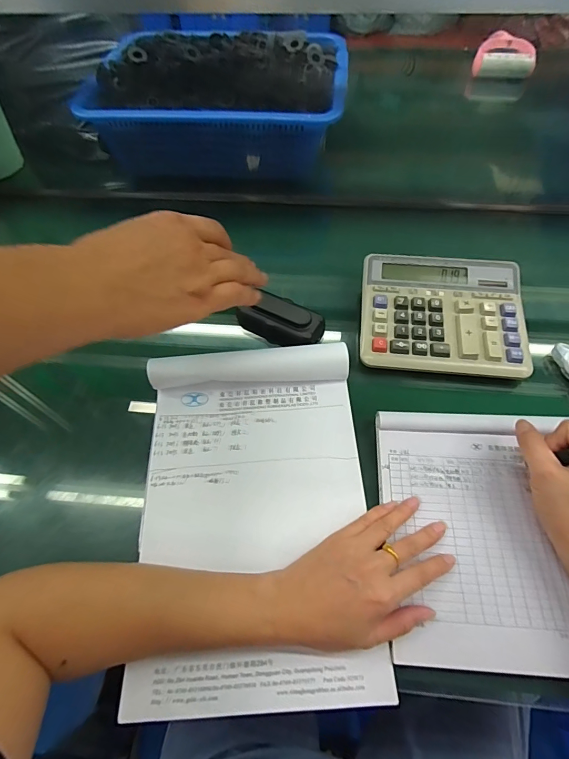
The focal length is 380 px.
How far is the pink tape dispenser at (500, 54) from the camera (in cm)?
80.3
